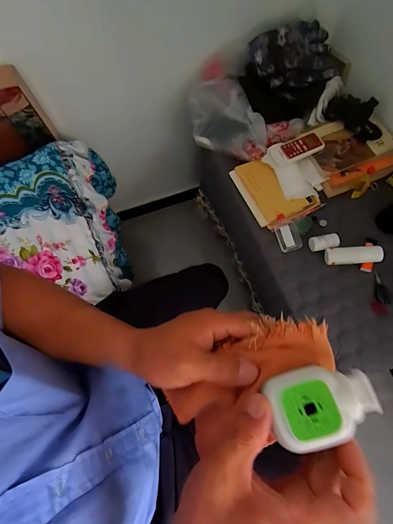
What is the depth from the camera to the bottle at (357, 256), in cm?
63.7
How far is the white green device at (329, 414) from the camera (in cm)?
20.7
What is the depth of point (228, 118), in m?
0.692
